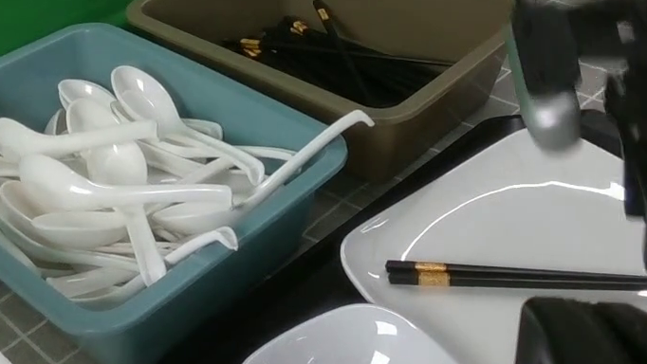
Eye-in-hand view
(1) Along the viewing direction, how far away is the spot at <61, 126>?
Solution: About 691 mm.
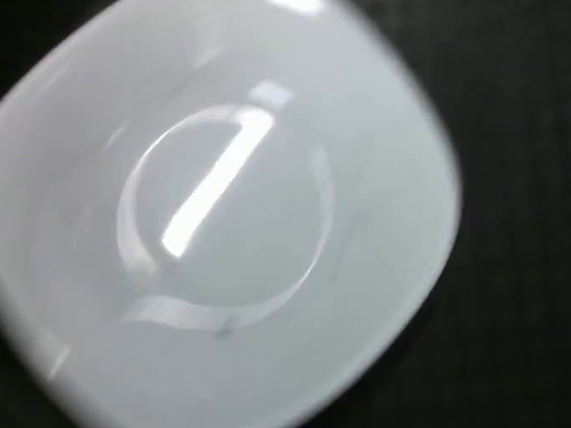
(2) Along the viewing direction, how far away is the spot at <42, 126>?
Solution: About 234 mm.
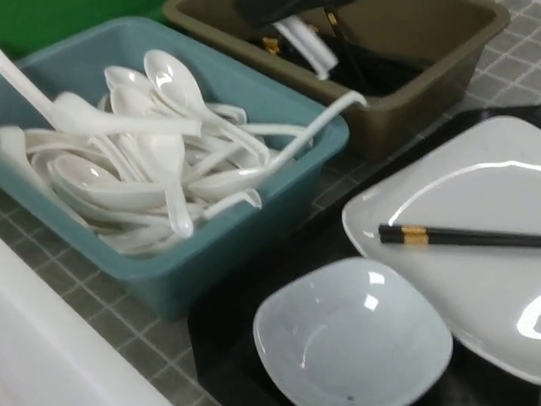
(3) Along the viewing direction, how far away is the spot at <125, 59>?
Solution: About 720 mm.
